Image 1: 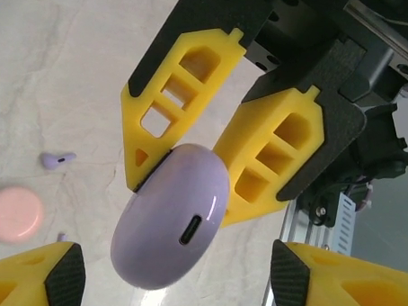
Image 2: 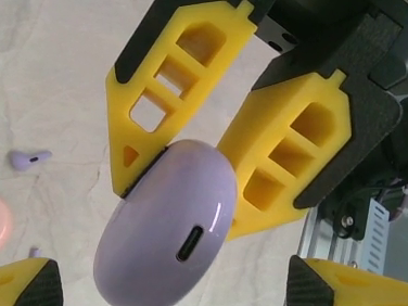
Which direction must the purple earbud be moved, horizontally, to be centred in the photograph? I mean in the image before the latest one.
right
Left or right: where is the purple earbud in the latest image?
left
